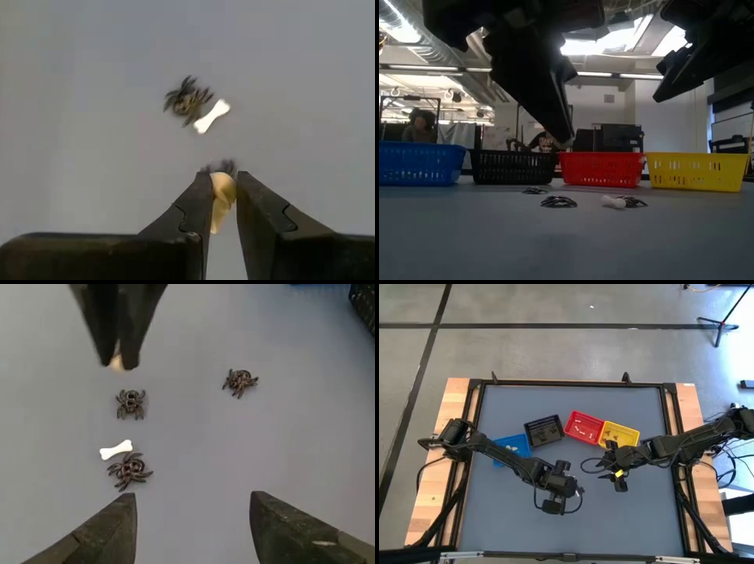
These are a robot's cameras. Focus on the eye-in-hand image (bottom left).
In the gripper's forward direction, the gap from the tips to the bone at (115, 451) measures 13.6 cm.
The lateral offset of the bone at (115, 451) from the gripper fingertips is 4.8 cm to the left.
